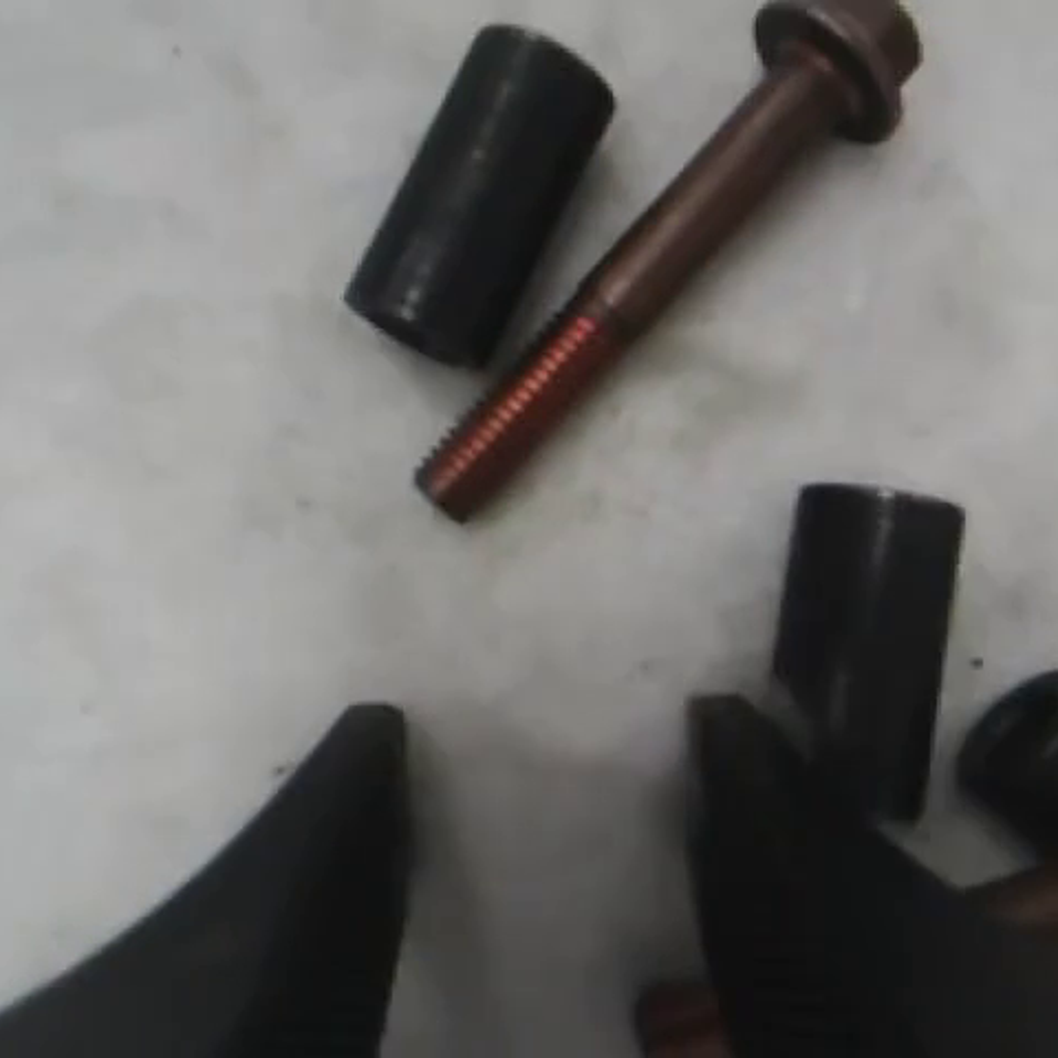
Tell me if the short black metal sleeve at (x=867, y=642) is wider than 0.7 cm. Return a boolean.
true
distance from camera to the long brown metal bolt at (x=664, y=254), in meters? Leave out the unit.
0.121
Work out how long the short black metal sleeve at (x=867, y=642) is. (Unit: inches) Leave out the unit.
1.2
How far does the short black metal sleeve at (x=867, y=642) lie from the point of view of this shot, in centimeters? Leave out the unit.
11.6
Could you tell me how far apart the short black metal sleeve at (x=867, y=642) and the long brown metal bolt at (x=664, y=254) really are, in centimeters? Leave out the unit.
4.8
